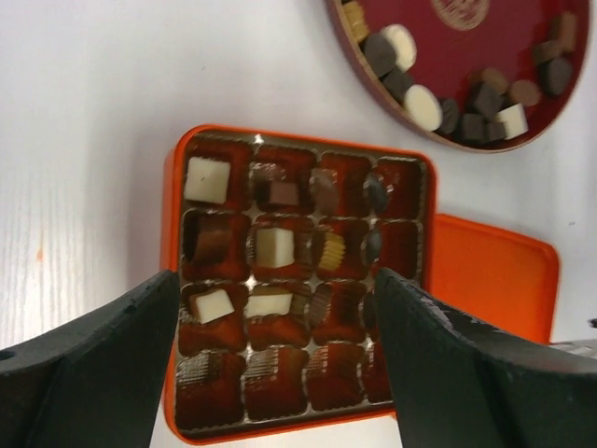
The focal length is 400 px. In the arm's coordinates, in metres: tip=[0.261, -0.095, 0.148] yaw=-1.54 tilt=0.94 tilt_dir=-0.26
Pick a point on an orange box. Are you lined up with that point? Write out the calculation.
Orange box: pixel (240, 147)
Spot straight below the gripper: (212, 256)
Error right in the image ≈ 0.016 m
Error up in the image ≈ 0.068 m
Image right, in the arm's axes = (cos(yaw), sin(yaw)) = (cos(-1.54), sin(-1.54)) = (0.031, -1.000)
Image up, in the arm's axes = (-sin(yaw), cos(yaw)) = (1.000, 0.031)
Move = error right × image right + error up × image up = 0.016 × (0.031, -1.000) + 0.068 × (1.000, 0.031) = (0.068, -0.014) m
Goal = tip + move = (0.261, -0.095) + (0.068, -0.014) = (0.329, -0.109) m
Length of the move = √(0.068² + (-0.014)²) = 0.069 m
Lined up (within 0.02 m)? 0.069 ≥ 0.02, so no
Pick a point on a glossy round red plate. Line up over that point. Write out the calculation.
Glossy round red plate: pixel (476, 35)
Spot straight below the gripper: (212, 256)
Error right in the image ≈ 0.252 m
Error up in the image ≈ 0.193 m
Image right, in the arm's axes = (cos(yaw), sin(yaw)) = (cos(-1.54), sin(-1.54)) = (0.031, -1.000)
Image up, in the arm's axes = (-sin(yaw), cos(yaw)) = (1.000, 0.031)
Move = error right × image right + error up × image up = 0.252 × (0.031, -1.000) + 0.193 × (1.000, 0.031) = (0.201, -0.246) m
Goal = tip + move = (0.261, -0.095) + (0.201, -0.246) = (0.462, -0.341) m
Length of the move = √(0.201² + (-0.246)²) = 0.318 m
Lined up to begin with (within 0.02 m)? 0.318 ≥ 0.02, so no
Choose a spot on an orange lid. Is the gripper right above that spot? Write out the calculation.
Orange lid: pixel (495, 268)
Spot straight below the gripper: (212, 256)
Error right in the image ≈ 0.281 m
Error up in the image ≈ -0.025 m
Image right, in the arm's axes = (cos(yaw), sin(yaw)) = (cos(-1.54), sin(-1.54)) = (0.031, -1.000)
Image up, in the arm's axes = (-sin(yaw), cos(yaw)) = (1.000, 0.031)
Move = error right × image right + error up × image up = 0.281 × (0.031, -1.000) + (-0.025) × (1.000, 0.031) = (-0.016, -0.282) m
Goal = tip + move = (0.261, -0.095) + (-0.016, -0.282) = (0.245, -0.377) m
Length of the move = √((-0.016)² + (-0.282)²) = 0.282 m
Lined up (within 0.02 m)? 0.282 ≥ 0.02, so no
